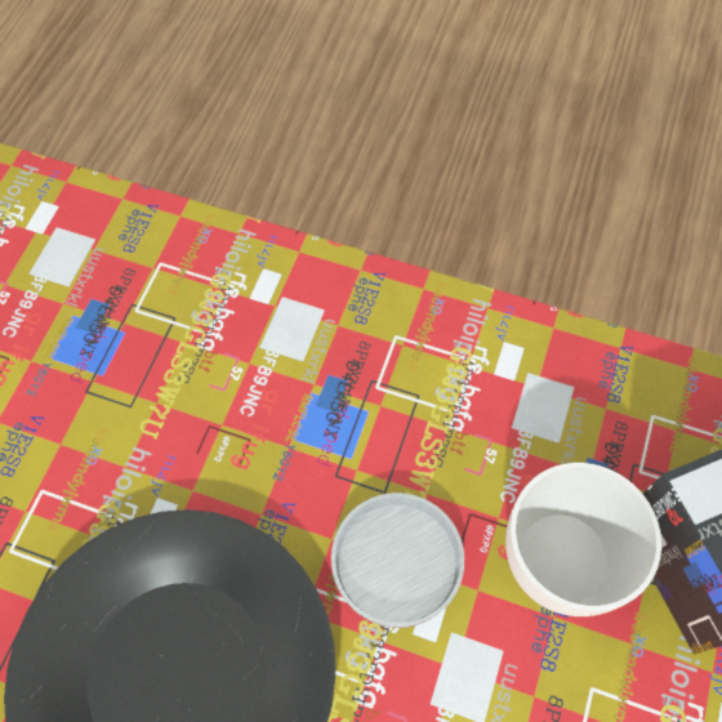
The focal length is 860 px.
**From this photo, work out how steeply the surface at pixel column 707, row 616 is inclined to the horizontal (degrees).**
Around 90°.

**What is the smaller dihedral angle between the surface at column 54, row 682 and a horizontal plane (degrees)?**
Around 26°.

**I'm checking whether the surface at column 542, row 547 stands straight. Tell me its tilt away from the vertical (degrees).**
Around 90°.

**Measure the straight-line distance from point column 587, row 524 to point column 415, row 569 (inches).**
Around 3.8 in.

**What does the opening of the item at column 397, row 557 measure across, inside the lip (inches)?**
Around 2.6 in.

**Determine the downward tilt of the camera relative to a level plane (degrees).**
Around 65°.

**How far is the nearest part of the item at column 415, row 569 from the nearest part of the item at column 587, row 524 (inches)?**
Around 0.9 in.

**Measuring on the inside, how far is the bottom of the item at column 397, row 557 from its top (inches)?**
Around 0.4 in.

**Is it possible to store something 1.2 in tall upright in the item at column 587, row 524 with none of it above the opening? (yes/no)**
Yes.

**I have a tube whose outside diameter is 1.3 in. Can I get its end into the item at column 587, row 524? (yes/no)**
Yes.

